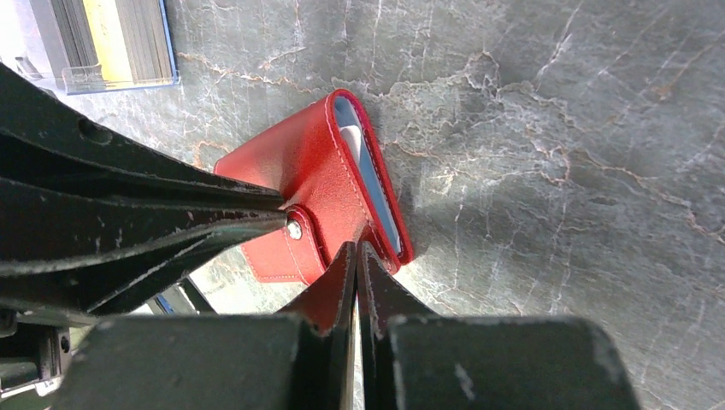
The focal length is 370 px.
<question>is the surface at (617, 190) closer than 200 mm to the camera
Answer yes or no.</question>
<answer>yes</answer>
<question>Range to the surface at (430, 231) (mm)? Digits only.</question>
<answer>143</answer>
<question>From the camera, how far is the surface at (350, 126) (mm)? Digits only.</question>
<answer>142</answer>
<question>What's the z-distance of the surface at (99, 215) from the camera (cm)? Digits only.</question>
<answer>9.8</answer>
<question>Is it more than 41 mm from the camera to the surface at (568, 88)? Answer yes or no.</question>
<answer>yes</answer>
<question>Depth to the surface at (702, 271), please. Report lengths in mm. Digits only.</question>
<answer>91</answer>
